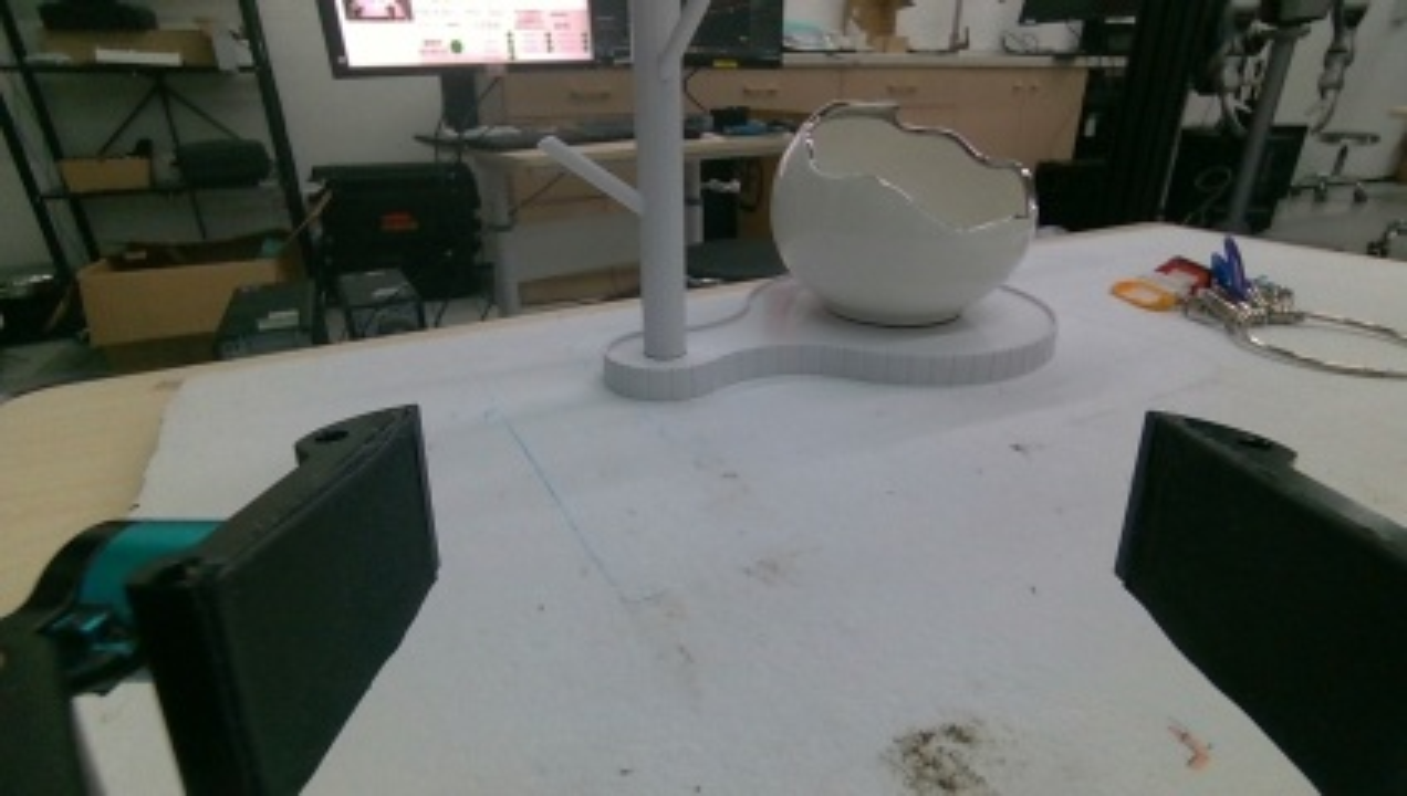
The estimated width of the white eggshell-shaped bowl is 12.4 centimetres.
